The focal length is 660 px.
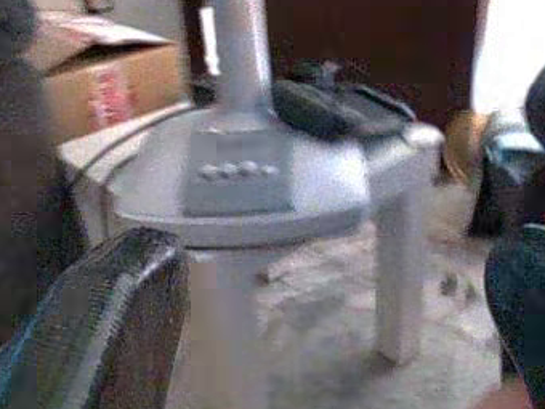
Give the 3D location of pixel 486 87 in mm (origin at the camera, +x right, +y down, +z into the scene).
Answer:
(407, -224, 1211)

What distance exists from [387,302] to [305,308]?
7.08 inches

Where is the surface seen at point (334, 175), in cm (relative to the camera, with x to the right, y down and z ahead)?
(5.8, -2.8, 61.3)

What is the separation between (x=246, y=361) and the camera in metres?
0.680

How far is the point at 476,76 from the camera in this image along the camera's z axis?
1192mm

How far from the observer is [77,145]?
807 millimetres

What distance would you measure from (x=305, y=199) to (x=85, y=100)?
15.94 inches

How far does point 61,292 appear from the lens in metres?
0.075

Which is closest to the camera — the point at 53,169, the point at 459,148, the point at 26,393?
the point at 26,393

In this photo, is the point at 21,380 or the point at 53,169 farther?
the point at 53,169

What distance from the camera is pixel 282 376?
2.927 feet

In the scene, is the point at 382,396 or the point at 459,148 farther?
the point at 459,148

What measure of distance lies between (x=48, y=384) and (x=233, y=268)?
0.548 meters

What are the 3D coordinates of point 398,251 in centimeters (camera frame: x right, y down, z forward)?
(15.9, 5.9, 80.9)

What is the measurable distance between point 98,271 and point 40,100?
71.9cm

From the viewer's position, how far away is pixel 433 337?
932mm

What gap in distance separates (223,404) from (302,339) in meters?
0.260

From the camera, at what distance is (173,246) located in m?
0.099

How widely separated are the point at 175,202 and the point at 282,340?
1.393 feet

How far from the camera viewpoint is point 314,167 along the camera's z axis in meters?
0.619

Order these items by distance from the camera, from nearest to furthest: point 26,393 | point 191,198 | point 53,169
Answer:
point 26,393 → point 191,198 → point 53,169

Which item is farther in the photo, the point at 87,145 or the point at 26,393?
the point at 87,145

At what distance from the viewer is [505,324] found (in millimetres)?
99
